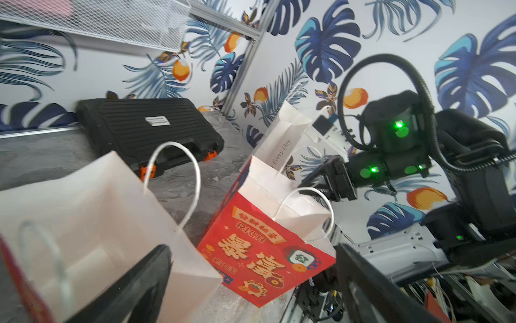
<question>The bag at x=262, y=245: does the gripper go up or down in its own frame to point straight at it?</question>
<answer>down</answer>
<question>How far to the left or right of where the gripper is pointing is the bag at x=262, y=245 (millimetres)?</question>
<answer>right by 15 millimetres</answer>
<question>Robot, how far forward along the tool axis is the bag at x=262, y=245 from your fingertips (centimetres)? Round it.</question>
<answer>16 centimetres</answer>
